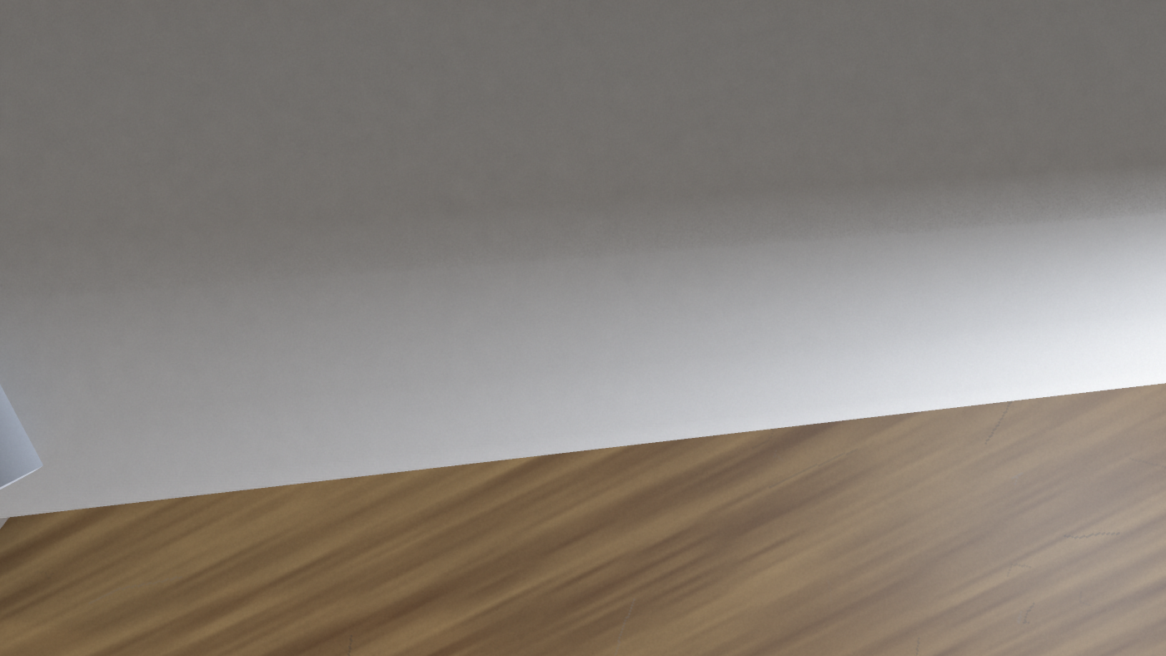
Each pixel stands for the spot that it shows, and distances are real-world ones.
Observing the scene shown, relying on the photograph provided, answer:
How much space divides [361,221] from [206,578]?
0.628m

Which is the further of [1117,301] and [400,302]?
[1117,301]

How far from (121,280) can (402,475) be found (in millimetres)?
639

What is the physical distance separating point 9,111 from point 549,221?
6.4 cm

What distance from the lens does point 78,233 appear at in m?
0.386

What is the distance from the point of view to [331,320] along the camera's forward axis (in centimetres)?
40.8

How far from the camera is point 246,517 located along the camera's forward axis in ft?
3.371

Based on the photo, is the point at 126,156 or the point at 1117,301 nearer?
the point at 126,156

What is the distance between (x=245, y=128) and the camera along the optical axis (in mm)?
401

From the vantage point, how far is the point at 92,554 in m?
1.028

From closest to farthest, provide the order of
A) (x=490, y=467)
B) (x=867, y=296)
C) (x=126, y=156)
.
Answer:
1. (x=126, y=156)
2. (x=867, y=296)
3. (x=490, y=467)

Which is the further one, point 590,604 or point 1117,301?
point 590,604

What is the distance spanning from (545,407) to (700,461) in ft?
1.936

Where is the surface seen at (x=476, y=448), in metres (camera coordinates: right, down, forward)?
(-0.011, 0.013, 0.438)

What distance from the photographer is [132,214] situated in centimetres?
39.0

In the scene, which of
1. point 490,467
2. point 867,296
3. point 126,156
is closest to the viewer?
point 126,156

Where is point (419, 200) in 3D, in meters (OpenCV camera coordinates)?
(-0.016, -0.013, 0.413)

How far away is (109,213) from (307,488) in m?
0.641

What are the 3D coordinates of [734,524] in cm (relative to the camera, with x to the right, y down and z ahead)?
(3.8, 4.9, 102.6)

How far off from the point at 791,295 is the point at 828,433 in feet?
1.893

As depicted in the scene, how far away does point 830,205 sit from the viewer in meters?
0.450

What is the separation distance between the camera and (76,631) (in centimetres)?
102.9

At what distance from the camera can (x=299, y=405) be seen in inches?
16.17
